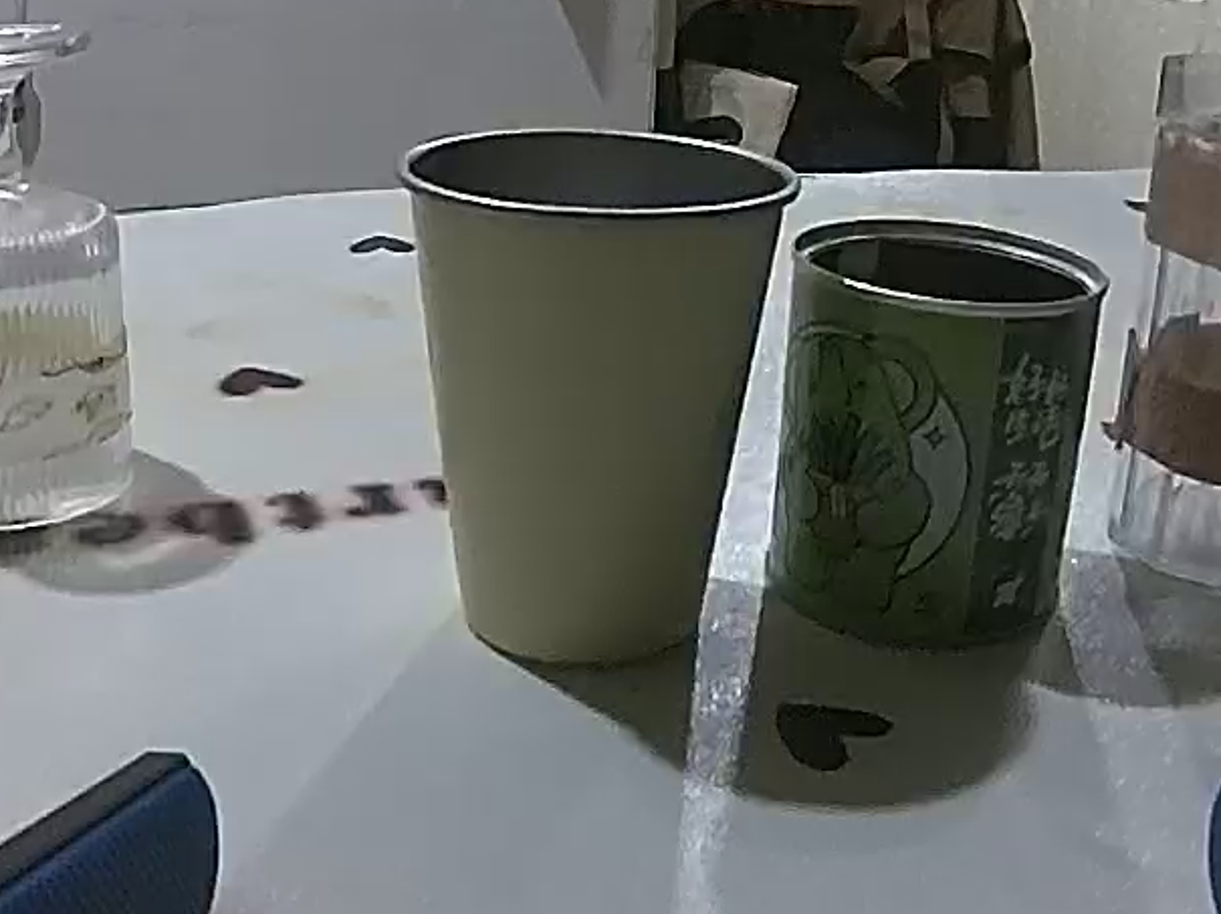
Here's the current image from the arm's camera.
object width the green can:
6.6 cm
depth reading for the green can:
31.1 cm
